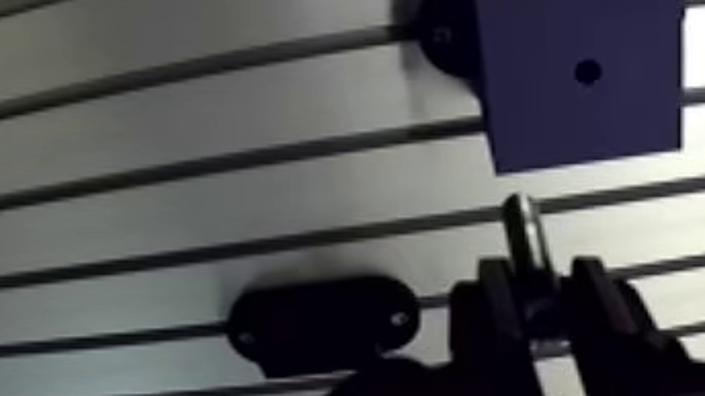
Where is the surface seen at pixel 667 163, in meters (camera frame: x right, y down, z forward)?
(0.154, -0.018, 0.365)

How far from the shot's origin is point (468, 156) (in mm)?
368

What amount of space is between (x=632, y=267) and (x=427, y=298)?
0.113 meters

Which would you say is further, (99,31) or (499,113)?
(99,31)

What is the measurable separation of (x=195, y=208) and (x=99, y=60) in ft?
0.292

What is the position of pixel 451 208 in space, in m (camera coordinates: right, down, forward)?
(0.049, 0.005, 0.384)

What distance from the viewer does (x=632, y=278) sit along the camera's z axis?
1.329 feet

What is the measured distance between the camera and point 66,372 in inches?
17.90

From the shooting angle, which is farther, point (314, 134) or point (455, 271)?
point (455, 271)

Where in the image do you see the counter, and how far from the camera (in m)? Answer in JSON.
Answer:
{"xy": [152, 167], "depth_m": 0.383}

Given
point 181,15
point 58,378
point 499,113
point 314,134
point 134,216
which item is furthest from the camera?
point 58,378

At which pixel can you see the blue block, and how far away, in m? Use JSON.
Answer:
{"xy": [572, 42], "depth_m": 0.264}

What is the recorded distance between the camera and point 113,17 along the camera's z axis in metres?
0.336

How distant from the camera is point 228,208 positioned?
38.8 centimetres

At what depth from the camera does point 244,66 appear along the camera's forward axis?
0.351 meters

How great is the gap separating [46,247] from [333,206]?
160 mm

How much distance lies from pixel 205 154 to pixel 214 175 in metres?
0.013

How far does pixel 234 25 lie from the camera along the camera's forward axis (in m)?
0.337

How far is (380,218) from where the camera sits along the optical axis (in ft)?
1.273
